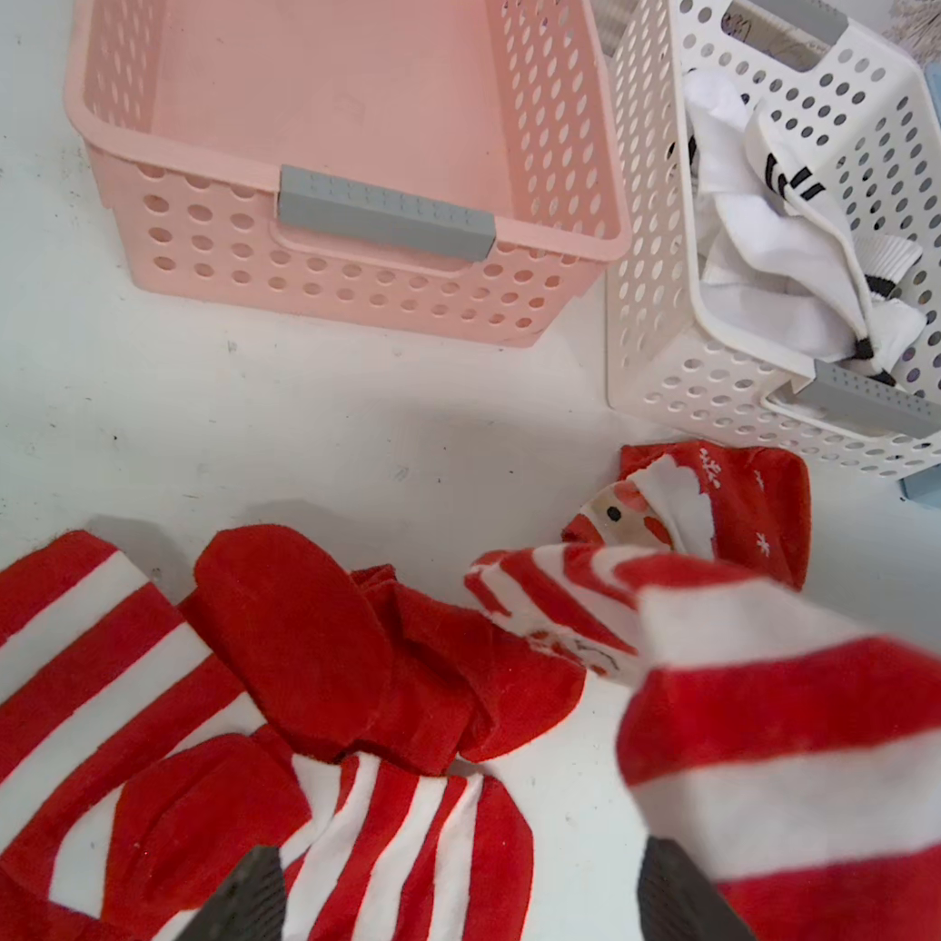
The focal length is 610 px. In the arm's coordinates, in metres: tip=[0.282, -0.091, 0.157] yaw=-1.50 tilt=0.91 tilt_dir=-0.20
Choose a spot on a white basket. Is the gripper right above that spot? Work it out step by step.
White basket: pixel (687, 367)
Where the gripper would land: (346, 836)
Error right in the image ≈ 0.143 m
Error up in the image ≈ 0.187 m
Image right, in the arm's axes = (cos(yaw), sin(yaw)) = (cos(-1.50), sin(-1.50)) = (0.071, -0.997)
Image up, in the arm's axes = (-sin(yaw), cos(yaw)) = (0.997, 0.071)
Move = error right × image right + error up × image up = 0.143 × (0.071, -0.997) + 0.187 × (0.997, 0.071) = (0.197, -0.129) m
New position = tip + move = (0.282, -0.091) + (0.197, -0.129) = (0.479, -0.220) m
Distance to move = √(0.197² + (-0.129)²) = 0.235 m
Lined up (within 0.02 m)? 0.235 ≥ 0.02, so no
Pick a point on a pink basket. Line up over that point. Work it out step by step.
Pink basket: pixel (438, 94)
Where the gripper would land: (346, 836)
Error right in the image ≈ 0.030 m
Error up in the image ≈ 0.377 m
Image right, in the arm's axes = (cos(yaw), sin(yaw)) = (cos(-1.50), sin(-1.50)) = (0.071, -0.997)
Image up, in the arm's axes = (-sin(yaw), cos(yaw)) = (0.997, 0.071)
Move = error right × image right + error up × image up = 0.030 × (0.071, -0.997) + 0.377 × (0.997, 0.071) = (0.378, -0.003) m
New position = tip + move = (0.282, -0.091) + (0.378, -0.003) = (0.660, -0.094) m
Distance to move = √(0.378² + (-0.003)²) = 0.378 m
Lined up to begin with (within 0.02 m)? 0.378 ≥ 0.02, so no
